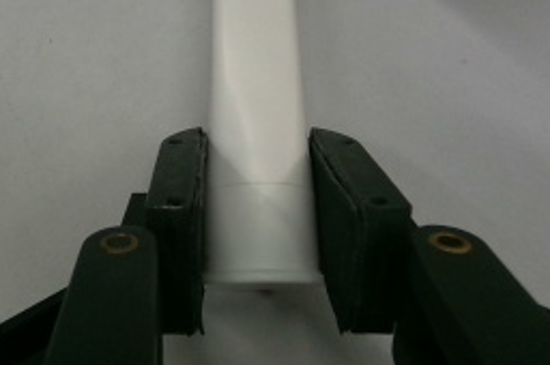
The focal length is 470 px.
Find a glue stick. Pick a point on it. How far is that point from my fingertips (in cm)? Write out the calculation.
Where the fingertips would meet: at (252, 173), depth ≈ 11.2 cm
Glue stick: at (254, 63), depth ≈ 8.8 cm
Forward = object depth - fingertip depth = 8.8 - 11.2 = -2.4 cm
Right of the fingertips ≈ -0.2 cm
Down from the fingertips ≈ -2.2 cm
Straight-line distance = √(forward² + right² + down²) = √((-2.4)² + (-0.2)² + (-2.2)²) = 3.3 cm
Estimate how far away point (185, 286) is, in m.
0.070
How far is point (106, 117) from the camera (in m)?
0.117
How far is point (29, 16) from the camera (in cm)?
12.7
